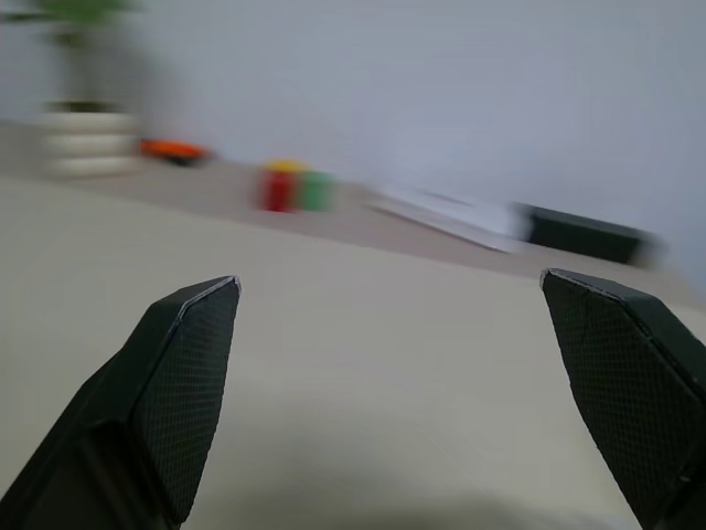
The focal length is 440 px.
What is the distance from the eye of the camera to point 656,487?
0.209 feet

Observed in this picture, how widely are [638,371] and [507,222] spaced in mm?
501

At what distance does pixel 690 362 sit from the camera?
0.061 m

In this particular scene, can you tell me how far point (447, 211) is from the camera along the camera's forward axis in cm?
54.7

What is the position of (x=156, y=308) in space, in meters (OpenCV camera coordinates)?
(-0.033, 0.008, 0.074)

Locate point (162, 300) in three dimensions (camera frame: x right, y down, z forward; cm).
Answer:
(-3.3, 0.6, 7.8)

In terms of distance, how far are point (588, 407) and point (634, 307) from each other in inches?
0.87

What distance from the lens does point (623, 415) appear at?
0.071 m

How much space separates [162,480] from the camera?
2.45 inches

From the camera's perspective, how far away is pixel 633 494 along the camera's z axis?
0.226 feet

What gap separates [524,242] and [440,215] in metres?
0.119

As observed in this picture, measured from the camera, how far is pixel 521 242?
1.852 ft

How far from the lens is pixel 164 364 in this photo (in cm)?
6.4

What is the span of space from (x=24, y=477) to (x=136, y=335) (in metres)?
0.023

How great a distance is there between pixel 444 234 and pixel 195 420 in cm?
50.3

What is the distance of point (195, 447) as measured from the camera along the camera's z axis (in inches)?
2.88

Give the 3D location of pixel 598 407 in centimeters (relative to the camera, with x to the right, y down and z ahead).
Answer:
(4.5, 2.6, 7.8)
